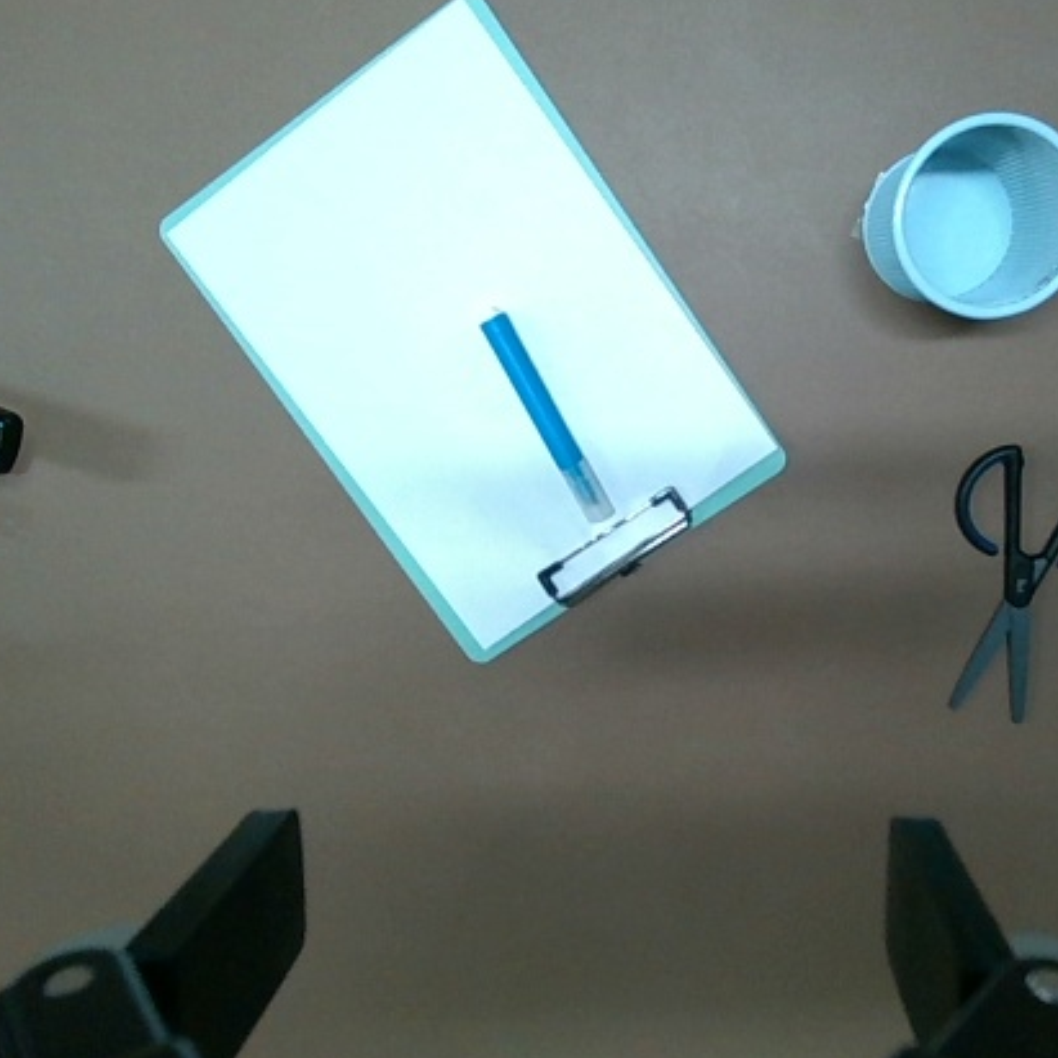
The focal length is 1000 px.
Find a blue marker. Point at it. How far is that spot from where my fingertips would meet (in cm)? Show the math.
Where the fingertips would meet: at (604, 843), depth: about 16.4 cm
Blue marker: at (500, 333), depth: about 54.1 cm
Ahead = object depth - fingertip depth = 54.1 - 16.4 = 37.7 cm
Right of the fingertips: about -8.1 cm
Down from the fingertips: about -14.0 cm
Total distance = sqrt(ahead^2 + right^2 + down^2) = sqrt(37.7^2 + (-8.1)^2 + (-14.0)^2) = 41.0 cm
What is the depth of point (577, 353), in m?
0.558
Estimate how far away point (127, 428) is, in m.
0.577
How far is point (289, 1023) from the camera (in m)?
0.641
